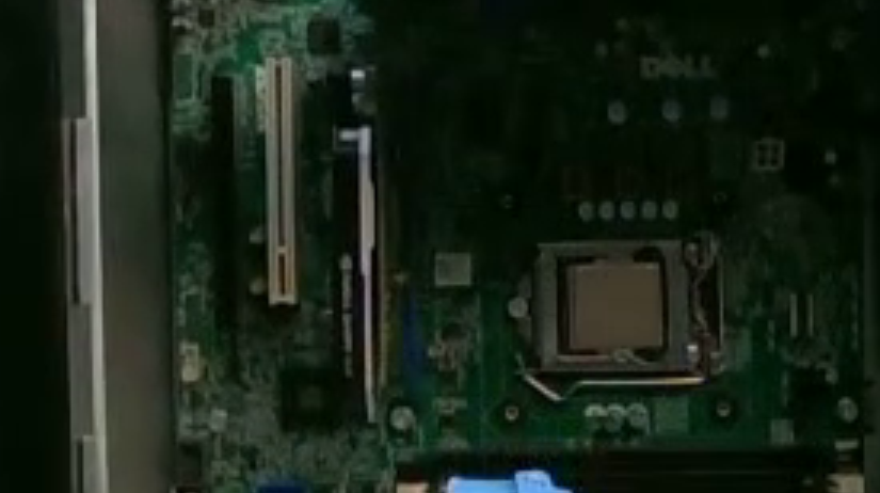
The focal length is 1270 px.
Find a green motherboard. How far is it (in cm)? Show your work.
Position in the image: (529, 219)
Opposite edges: (174, 299), (859, 299)
Span in the image = 859 - 174 = 685 px
Physical span ~ 24.2 cm
Distance = focal length * physical span / span in the image = 1270 * 24.2 / 685 = 44.9 cm
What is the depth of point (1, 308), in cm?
29.6
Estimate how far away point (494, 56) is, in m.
0.447
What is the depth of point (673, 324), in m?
0.441
